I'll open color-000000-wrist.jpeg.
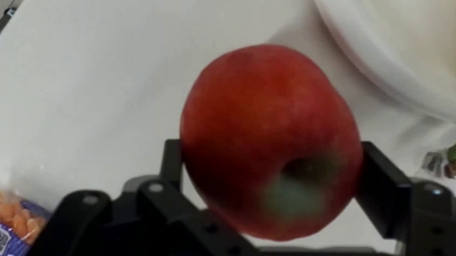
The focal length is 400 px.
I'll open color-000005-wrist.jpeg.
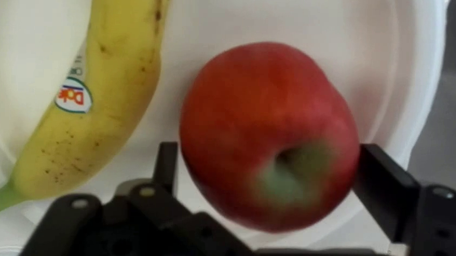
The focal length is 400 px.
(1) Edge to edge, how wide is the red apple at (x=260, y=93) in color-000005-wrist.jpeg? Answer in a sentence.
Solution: The real width of the red apple at (x=260, y=93) in color-000005-wrist.jpeg is roughly 6.2 cm.
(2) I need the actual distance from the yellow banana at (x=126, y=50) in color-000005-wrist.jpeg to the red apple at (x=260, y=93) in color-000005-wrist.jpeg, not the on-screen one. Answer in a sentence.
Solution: Between the yellow banana at (x=126, y=50) in color-000005-wrist.jpeg and the red apple at (x=260, y=93) in color-000005-wrist.jpeg, the distance is 5.7 cm.
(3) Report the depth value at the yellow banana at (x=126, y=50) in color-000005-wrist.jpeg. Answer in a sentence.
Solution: The camera sees the yellow banana at (x=126, y=50) in color-000005-wrist.jpeg at a depth of 15.7 cm.
